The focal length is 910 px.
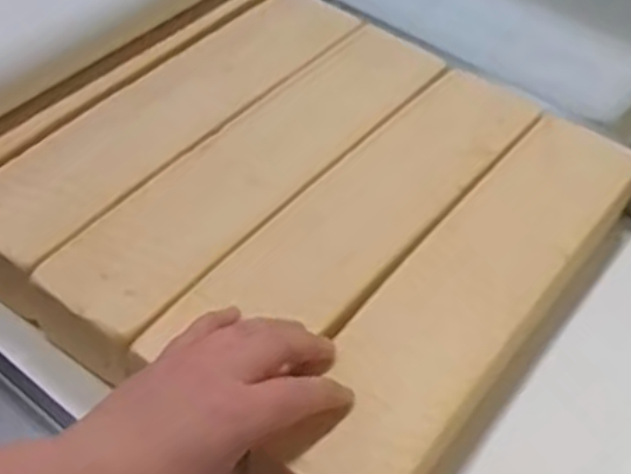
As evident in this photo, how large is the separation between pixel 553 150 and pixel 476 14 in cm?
64.6

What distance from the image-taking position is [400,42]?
0.70 meters

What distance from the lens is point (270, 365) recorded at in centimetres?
43.8

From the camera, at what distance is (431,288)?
20.88 inches

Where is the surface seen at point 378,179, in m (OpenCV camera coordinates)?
(0.040, -0.037, 0.589)

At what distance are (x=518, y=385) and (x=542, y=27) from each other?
758 millimetres

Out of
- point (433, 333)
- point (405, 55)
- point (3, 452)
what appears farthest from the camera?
point (405, 55)

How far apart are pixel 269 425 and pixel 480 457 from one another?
148mm

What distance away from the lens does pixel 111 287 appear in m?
0.51

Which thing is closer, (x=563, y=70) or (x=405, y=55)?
(x=405, y=55)

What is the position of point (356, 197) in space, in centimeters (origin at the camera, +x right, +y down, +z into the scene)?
(2.5, -2.5, 57.3)

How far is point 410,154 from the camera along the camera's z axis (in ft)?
2.00

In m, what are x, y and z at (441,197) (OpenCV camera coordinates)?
(0.079, -0.025, 0.580)

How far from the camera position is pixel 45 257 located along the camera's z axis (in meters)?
0.51

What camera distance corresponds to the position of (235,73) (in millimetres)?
641

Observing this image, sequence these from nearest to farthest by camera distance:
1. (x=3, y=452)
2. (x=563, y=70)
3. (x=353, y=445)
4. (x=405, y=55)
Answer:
(x=3, y=452)
(x=353, y=445)
(x=405, y=55)
(x=563, y=70)

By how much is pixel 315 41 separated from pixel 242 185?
16.1cm

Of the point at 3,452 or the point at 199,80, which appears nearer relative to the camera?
the point at 3,452

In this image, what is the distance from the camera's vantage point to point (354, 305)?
1.685 ft

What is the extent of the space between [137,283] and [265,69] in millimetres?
212

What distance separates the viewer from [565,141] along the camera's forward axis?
2.075 ft

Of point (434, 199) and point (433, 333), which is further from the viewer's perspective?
point (434, 199)

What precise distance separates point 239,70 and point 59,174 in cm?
15.8
